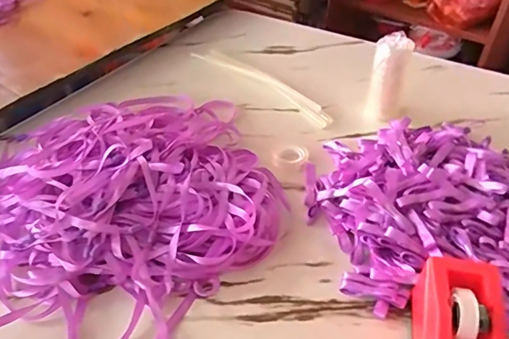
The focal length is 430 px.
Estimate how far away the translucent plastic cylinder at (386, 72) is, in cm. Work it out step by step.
Edge pixels: (398, 31), (382, 123)
Real span ≈ 13.1 cm
Span in pixels = √((398 − 382)² + (123 − 31)²) = 93 px
Distance from the camera = focal length × real span / span in pixels = 430 × 13.1 / 93 = 60.6 cm
